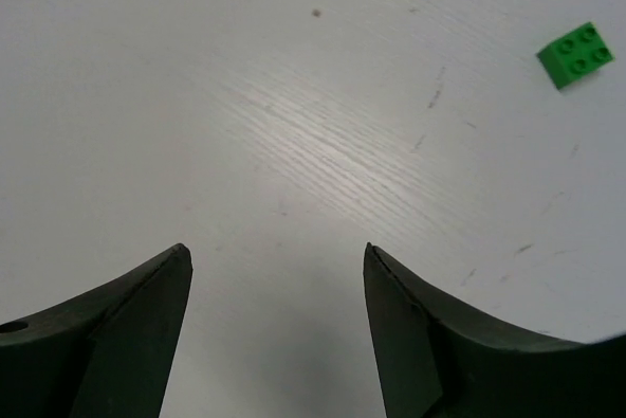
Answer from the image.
Where does the dark green lego at 576,54 sit laterally compared with the fingertips?
Answer:
Right 7.8 inches
How far in front of the tool tip does the dark green lego at 576,54 sit along the tool axis, ignoring sideways offset?
Answer:
About 7.1 inches
